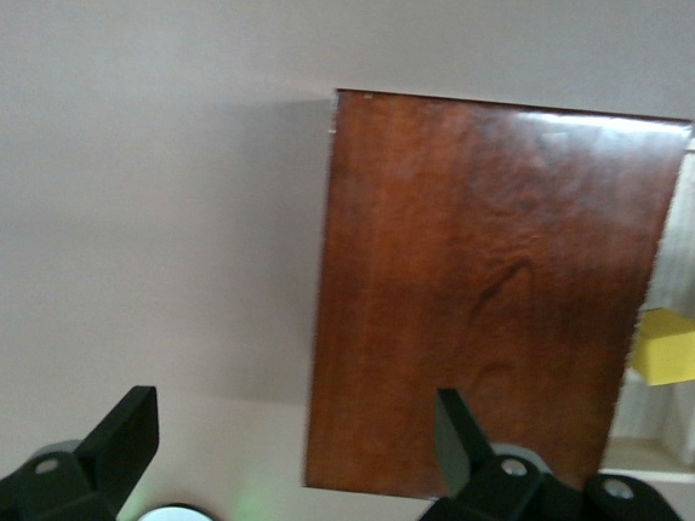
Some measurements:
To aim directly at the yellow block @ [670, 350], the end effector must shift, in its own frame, down.
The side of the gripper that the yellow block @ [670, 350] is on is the right.
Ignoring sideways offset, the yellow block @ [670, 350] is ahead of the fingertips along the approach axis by 0.248m.
